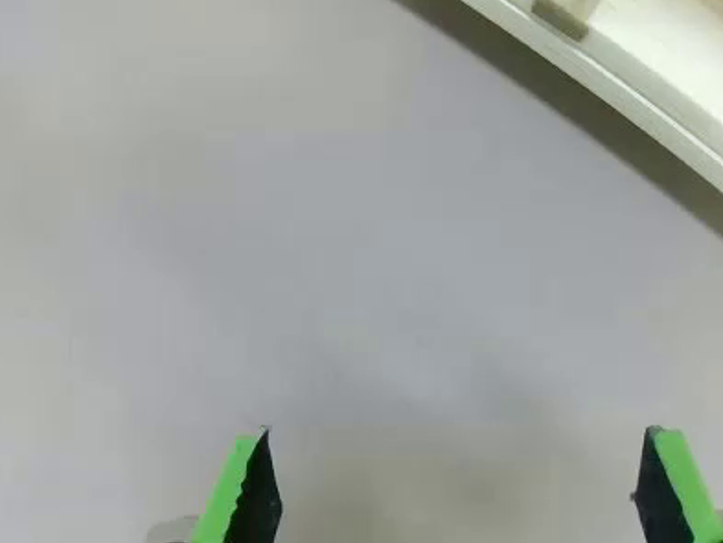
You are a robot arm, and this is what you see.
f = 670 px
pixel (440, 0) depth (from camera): 274 mm.
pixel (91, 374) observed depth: 251 mm.
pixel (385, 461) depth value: 247 mm.
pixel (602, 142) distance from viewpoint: 265 mm.
